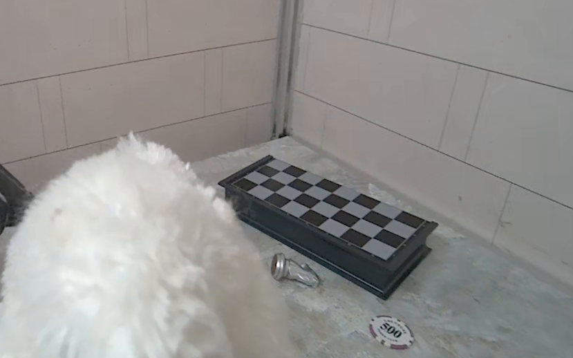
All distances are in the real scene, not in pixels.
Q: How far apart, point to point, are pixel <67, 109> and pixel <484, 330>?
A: The distance is about 0.601 m.
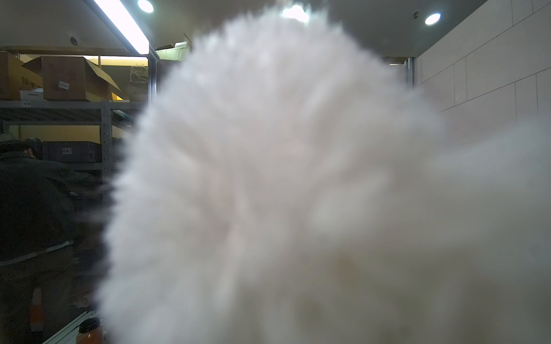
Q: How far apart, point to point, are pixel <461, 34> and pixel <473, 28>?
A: The distance is about 0.034 m.
